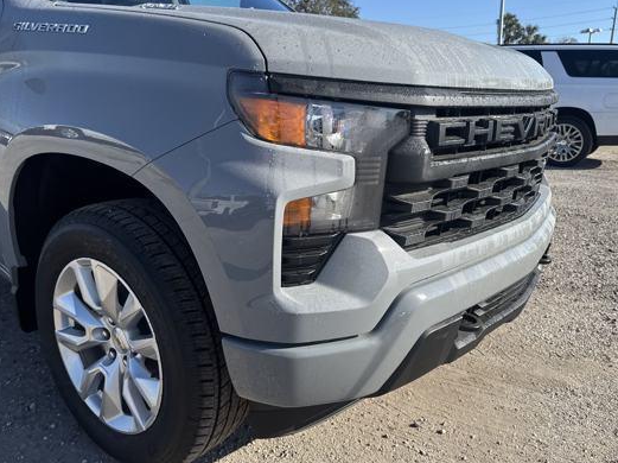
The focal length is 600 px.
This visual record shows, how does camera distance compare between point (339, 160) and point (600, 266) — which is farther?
point (600, 266)

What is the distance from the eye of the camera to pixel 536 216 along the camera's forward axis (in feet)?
8.42

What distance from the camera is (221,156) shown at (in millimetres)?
1669

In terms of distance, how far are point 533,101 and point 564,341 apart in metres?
1.52

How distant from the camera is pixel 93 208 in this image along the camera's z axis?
6.80ft

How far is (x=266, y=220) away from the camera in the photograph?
1.62 m

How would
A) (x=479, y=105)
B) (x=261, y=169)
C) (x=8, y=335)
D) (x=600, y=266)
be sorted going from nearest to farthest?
(x=261, y=169) → (x=479, y=105) → (x=8, y=335) → (x=600, y=266)

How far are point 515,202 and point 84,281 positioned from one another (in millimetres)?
1687

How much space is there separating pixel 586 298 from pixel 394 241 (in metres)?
2.63

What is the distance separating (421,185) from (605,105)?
8.64 metres

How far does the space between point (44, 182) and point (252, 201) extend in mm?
1162

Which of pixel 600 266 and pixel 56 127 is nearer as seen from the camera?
pixel 56 127

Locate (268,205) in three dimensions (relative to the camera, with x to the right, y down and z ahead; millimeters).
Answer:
(-108, -68, 1609)

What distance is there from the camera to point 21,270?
2.50 metres

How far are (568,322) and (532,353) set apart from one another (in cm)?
53

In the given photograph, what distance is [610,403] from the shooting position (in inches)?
104

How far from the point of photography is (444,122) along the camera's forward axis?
6.11 ft

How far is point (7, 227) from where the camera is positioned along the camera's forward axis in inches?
96.2

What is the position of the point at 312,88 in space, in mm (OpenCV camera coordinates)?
(11, -400, 1676)

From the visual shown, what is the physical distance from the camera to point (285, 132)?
5.43 ft

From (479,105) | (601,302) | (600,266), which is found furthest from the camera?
(600,266)

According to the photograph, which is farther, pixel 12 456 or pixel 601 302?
pixel 601 302

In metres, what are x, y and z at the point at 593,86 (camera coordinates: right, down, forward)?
(4.48, -2.29, 9.22)
